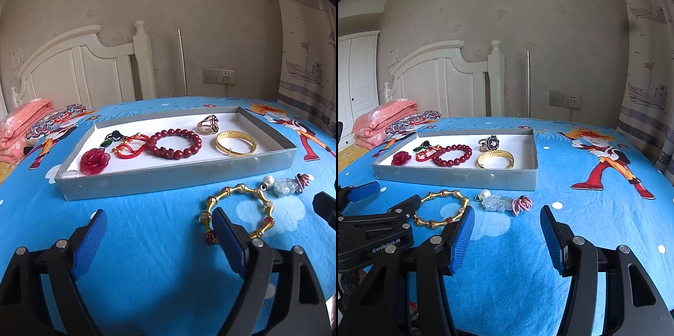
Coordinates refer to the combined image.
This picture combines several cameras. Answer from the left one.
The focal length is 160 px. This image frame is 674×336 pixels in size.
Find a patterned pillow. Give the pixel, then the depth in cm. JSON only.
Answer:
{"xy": [56, 121], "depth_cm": 57.4}

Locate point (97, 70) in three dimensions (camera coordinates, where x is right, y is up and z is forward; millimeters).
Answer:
(-413, 590, 763)

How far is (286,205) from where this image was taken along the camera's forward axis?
12.9 cm

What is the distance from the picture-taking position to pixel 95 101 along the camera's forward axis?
0.890m

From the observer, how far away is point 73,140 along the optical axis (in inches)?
12.02

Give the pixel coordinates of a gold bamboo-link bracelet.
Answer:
(240, 211)

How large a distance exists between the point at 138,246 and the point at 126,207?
0.147ft

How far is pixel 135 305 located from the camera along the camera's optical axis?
0.075 metres

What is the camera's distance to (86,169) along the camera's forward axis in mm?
185

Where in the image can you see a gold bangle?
[234, 143]

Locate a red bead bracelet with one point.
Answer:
[175, 144]

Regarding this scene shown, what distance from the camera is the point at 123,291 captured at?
0.084 meters

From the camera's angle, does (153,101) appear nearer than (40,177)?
No

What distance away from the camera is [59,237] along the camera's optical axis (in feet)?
0.389

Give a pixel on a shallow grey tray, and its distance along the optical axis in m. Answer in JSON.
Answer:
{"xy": [186, 178], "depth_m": 0.155}

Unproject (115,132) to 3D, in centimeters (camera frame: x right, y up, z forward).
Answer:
(-9.1, 6.3, 26.2)

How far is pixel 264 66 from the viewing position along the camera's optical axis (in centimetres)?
61.3

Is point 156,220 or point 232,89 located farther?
point 232,89

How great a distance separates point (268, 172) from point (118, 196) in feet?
0.589

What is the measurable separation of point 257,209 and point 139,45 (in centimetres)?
86.5

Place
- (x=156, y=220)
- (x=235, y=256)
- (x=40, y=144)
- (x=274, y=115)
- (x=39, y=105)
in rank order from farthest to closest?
(x=39, y=105), (x=274, y=115), (x=40, y=144), (x=156, y=220), (x=235, y=256)

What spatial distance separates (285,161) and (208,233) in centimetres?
13.9

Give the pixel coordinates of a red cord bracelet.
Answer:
(132, 147)
